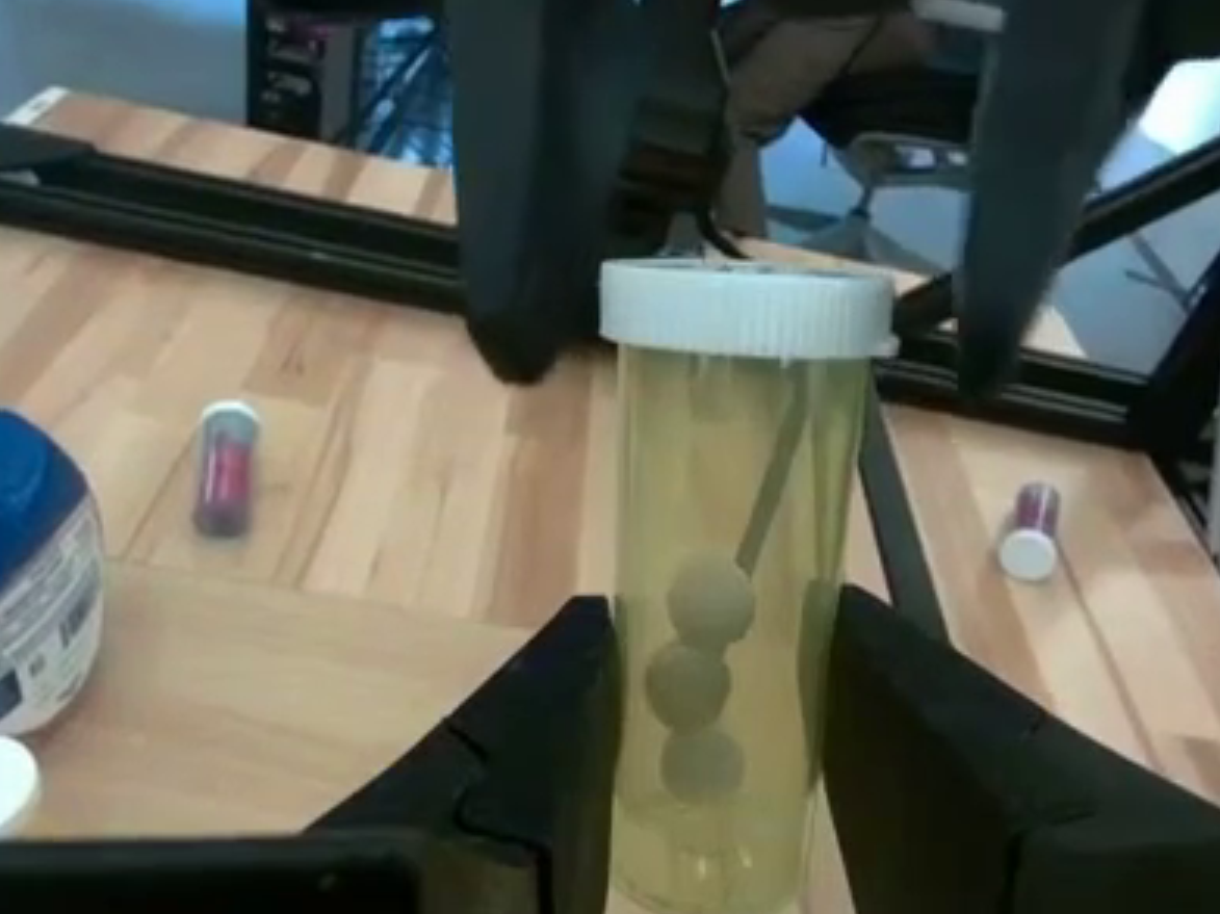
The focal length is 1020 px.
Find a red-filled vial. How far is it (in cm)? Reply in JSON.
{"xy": [232, 425], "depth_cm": 44.5}
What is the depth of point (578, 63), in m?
0.098
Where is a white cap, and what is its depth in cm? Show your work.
Pixel: (731, 310)
Edges: (599, 302), (889, 317)
Span in pixels = √((889 - 599)² + (317 - 302)²) = 290 px
Real span ≈ 2.5 cm
Depth = focal length × real span / span in pixels = 1020 × 2.5 / 290 = 8.8 cm
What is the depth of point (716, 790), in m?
0.097
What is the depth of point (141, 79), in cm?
266.5
